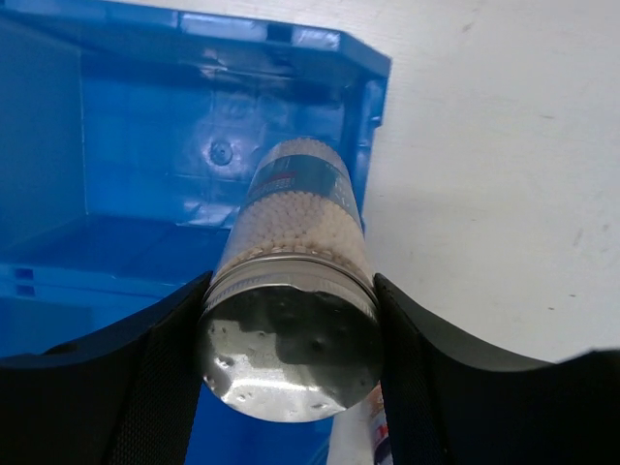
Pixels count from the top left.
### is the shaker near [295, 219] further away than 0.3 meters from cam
No

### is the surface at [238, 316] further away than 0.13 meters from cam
No

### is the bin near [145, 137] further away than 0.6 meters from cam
No

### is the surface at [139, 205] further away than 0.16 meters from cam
Yes

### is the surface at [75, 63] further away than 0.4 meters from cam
No

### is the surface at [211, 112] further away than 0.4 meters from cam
No

